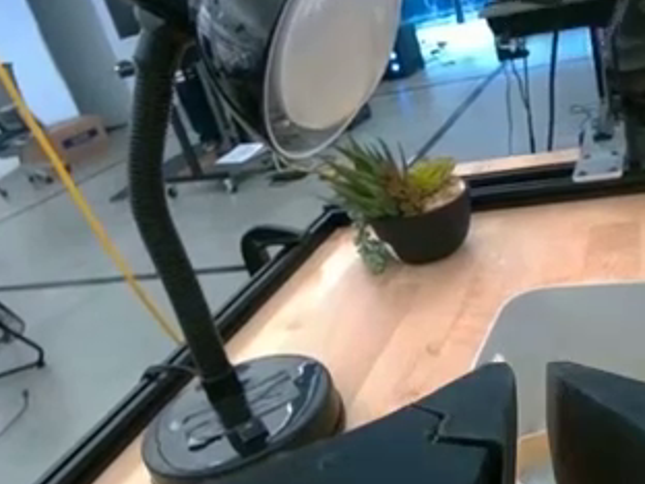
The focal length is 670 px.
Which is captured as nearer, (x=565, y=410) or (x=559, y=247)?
(x=565, y=410)

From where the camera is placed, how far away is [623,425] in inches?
2.62

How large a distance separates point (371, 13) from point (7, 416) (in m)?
2.69

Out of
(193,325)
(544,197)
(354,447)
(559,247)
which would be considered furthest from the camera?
(544,197)

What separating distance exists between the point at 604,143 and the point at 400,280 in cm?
30.3

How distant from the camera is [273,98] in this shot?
0.34 meters

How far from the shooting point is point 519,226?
0.65 m

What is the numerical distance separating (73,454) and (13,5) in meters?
5.87

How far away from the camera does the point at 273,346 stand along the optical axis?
582 mm

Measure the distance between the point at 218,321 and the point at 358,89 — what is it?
0.31 meters

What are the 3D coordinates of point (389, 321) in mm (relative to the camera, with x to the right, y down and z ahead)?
(56, 66, 554)

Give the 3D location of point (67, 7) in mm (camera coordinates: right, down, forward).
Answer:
(-1942, -1826, 5793)

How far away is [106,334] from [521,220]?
271.8 centimetres

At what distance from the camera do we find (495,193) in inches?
27.59

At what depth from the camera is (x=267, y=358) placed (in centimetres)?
49.8

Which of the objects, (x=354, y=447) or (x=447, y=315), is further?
(x=447, y=315)

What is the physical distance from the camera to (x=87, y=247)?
4282 mm

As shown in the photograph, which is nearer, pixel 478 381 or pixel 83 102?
pixel 478 381

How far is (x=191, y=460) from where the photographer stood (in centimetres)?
41.5

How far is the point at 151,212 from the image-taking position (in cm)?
44.1

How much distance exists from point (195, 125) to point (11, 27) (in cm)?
162.9

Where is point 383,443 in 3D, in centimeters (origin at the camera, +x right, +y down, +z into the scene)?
(0.6, 2.1, 6.8)

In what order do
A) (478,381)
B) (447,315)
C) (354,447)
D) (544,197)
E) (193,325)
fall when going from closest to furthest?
(354,447), (478,381), (193,325), (447,315), (544,197)
